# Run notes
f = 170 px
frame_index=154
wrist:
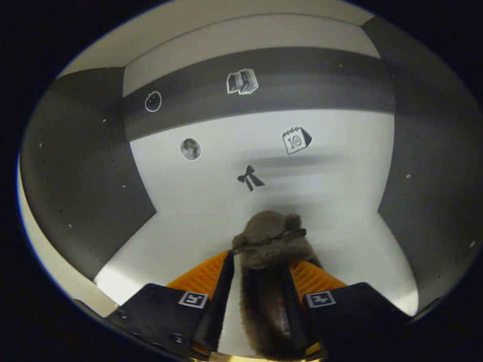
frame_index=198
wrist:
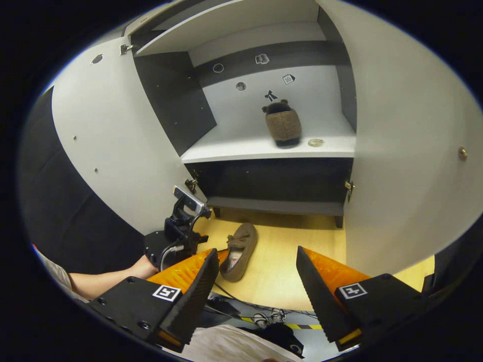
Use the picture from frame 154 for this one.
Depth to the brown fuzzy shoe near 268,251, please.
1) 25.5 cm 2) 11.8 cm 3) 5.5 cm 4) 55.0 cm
2) 11.8 cm
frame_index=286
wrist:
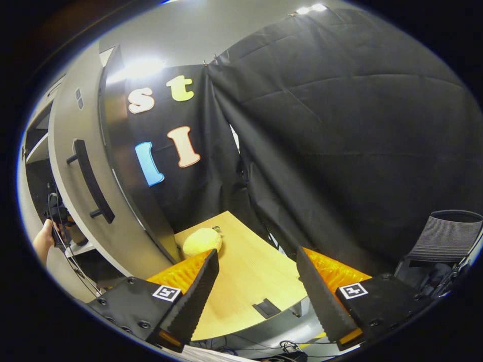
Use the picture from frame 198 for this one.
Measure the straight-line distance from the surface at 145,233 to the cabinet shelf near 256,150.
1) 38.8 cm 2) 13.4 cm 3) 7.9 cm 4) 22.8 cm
1) 38.8 cm
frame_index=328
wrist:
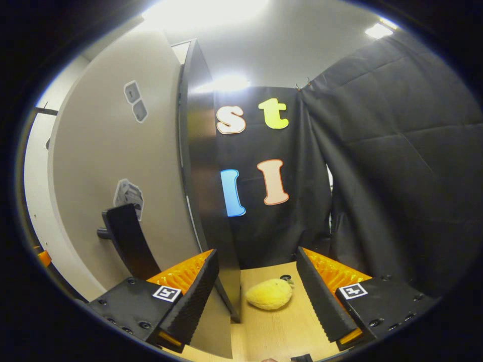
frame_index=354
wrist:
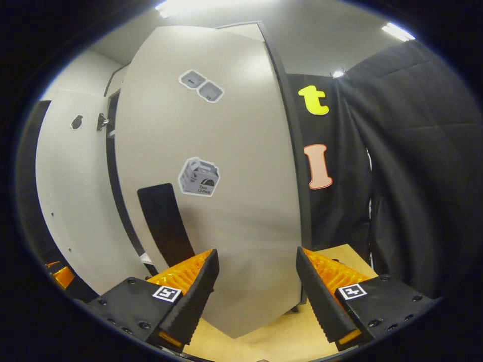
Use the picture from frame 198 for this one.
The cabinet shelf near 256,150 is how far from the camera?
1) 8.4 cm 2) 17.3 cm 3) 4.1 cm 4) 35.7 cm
4) 35.7 cm
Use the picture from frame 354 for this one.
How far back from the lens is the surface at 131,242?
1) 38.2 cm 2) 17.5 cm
1) 38.2 cm
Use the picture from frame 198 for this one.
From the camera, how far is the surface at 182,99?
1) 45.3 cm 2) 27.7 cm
1) 45.3 cm
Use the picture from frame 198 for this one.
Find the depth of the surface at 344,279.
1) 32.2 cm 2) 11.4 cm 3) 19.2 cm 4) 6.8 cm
4) 6.8 cm
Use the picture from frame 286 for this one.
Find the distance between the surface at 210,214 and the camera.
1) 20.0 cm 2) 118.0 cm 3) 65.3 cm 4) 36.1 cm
2) 118.0 cm
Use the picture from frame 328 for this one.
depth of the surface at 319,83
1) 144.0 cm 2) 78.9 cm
2) 78.9 cm
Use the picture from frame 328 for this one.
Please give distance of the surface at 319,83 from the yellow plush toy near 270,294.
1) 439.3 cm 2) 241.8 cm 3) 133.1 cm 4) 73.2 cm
3) 133.1 cm
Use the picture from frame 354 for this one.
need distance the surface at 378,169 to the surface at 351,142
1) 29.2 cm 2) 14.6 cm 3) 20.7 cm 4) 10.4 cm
1) 29.2 cm
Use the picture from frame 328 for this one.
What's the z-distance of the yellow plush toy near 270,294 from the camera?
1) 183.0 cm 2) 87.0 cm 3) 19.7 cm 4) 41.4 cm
4) 41.4 cm
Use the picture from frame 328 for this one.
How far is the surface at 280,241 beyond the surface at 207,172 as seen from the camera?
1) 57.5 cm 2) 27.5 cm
1) 57.5 cm
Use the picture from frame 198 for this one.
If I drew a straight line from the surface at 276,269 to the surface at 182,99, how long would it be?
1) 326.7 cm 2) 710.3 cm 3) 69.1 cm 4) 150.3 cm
3) 69.1 cm
